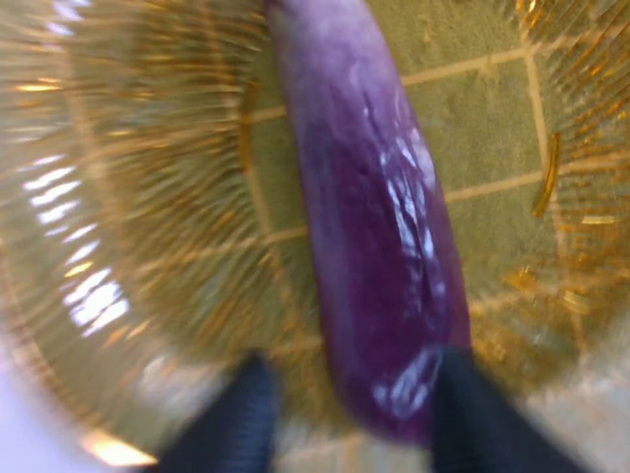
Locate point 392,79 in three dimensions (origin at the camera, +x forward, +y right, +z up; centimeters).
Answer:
(15.3, 2.0, 4.1)

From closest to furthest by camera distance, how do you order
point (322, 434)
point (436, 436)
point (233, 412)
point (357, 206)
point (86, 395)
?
1. point (233, 412)
2. point (436, 436)
3. point (357, 206)
4. point (86, 395)
5. point (322, 434)

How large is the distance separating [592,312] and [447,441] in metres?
0.117

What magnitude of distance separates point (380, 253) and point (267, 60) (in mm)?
75

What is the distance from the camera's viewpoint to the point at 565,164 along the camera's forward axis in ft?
0.622

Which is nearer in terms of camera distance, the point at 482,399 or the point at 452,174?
the point at 482,399

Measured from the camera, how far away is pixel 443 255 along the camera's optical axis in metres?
0.156

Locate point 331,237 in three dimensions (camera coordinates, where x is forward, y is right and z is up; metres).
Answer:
(0.159, 0.004, 0.000)

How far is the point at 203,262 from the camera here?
19.9 cm

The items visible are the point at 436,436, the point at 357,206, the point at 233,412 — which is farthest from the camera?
the point at 357,206

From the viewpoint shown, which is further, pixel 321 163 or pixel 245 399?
pixel 321 163

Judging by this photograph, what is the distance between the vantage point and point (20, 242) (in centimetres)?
18.1

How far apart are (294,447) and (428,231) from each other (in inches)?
4.06

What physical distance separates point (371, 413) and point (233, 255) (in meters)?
0.069

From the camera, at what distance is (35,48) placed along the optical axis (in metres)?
0.179

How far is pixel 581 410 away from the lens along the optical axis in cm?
20.5

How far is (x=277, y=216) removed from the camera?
197mm

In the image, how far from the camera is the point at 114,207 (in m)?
0.193

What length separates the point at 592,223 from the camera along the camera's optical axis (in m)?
0.193

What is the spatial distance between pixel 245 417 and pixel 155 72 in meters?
0.129

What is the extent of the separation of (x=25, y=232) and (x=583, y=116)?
0.578 feet

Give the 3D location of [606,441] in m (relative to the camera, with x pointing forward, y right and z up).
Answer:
(0.208, 0.104, -0.073)

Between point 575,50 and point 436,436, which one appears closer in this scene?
point 436,436
